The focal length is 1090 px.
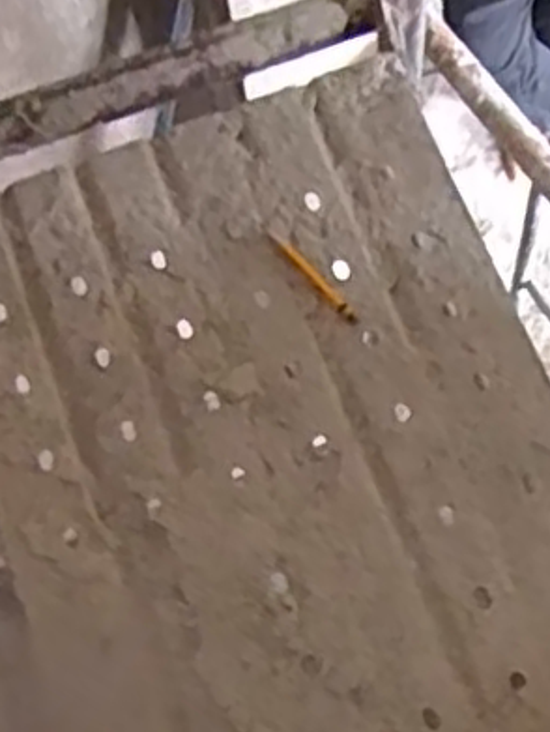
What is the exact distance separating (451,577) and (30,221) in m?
0.409

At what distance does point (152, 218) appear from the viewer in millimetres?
837

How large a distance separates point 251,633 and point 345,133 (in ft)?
1.266

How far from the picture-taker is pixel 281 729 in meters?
0.687

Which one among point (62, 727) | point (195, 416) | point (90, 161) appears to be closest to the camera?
point (62, 727)

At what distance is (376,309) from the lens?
0.793m

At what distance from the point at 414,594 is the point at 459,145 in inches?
82.68

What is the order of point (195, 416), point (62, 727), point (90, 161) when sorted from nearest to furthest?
1. point (62, 727)
2. point (195, 416)
3. point (90, 161)

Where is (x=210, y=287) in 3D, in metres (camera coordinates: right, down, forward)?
(-0.046, -0.056, 0.809)

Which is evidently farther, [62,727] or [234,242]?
[234,242]

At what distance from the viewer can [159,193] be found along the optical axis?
33.31 inches

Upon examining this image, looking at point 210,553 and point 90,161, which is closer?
point 210,553

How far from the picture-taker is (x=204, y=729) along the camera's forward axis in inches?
27.13

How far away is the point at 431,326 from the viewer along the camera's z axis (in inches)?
30.74

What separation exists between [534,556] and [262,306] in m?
0.266

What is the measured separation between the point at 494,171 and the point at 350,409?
80.64 inches

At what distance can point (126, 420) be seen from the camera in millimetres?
780

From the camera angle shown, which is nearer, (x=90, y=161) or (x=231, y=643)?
(x=231, y=643)

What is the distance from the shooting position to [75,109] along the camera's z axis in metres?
0.890

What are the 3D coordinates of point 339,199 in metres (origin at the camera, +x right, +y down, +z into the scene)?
(0.049, -0.124, 0.828)

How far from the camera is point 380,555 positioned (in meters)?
0.719

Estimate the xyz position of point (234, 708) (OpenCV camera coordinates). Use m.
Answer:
(-0.026, 0.221, 0.692)

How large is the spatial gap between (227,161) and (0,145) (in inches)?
7.14
